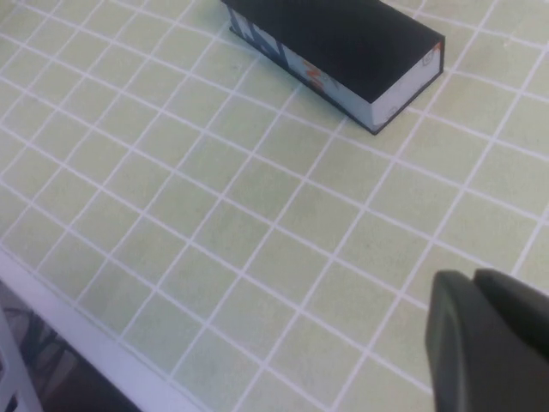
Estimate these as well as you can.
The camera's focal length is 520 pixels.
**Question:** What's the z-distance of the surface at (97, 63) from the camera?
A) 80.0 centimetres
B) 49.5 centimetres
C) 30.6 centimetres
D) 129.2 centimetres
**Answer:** B)

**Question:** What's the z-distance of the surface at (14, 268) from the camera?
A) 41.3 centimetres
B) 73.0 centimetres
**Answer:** A)

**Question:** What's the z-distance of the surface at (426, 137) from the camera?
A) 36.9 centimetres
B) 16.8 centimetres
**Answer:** A)

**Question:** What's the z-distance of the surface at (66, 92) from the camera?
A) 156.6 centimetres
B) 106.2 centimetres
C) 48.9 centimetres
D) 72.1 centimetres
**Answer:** C)

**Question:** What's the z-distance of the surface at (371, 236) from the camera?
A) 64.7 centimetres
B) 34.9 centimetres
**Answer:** B)

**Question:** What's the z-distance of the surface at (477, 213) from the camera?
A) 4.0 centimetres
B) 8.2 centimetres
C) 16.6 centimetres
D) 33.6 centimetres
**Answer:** D)

